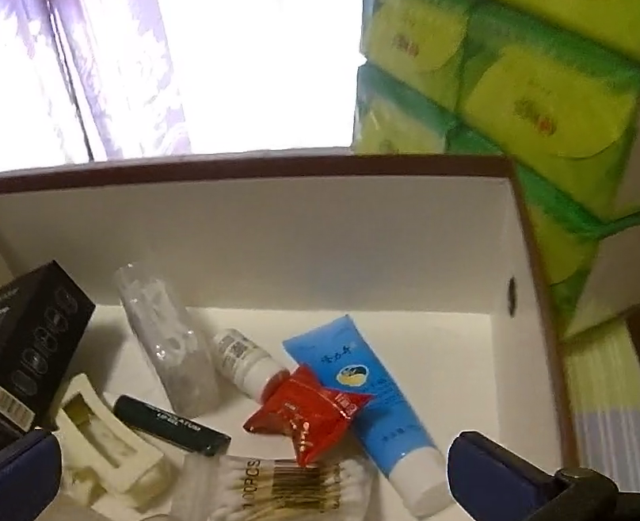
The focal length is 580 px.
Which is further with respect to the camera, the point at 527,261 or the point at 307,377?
the point at 307,377

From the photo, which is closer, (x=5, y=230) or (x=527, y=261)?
(x=527, y=261)

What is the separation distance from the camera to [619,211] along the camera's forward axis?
27.8cm

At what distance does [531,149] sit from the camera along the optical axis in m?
0.312

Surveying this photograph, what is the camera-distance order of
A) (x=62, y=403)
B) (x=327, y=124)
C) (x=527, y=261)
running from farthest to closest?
1. (x=327, y=124)
2. (x=62, y=403)
3. (x=527, y=261)

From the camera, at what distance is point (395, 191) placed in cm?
30.6

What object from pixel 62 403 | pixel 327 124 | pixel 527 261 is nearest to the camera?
pixel 527 261

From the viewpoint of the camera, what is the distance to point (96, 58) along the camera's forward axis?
4.111 ft

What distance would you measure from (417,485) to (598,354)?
0.150m

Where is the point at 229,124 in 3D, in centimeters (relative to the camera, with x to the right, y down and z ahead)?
(-21.4, -32.8, 139.3)

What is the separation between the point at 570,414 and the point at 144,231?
25.8 cm

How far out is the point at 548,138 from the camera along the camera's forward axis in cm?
29.7

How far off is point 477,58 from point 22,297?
0.997ft

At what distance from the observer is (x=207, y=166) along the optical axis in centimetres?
31.3

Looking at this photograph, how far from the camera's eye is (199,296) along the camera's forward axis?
0.377m

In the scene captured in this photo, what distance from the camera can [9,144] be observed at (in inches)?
55.01

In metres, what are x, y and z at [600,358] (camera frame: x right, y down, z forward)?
(0.172, 0.056, 0.328)

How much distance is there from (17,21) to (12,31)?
0.033 m

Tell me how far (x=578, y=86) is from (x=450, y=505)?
0.216 m

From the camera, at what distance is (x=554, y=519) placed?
75 mm

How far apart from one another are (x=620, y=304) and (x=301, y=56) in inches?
43.09

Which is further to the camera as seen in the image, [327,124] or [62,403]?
[327,124]

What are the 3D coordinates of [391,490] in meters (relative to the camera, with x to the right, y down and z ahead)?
(0.038, 0.114, 0.279)
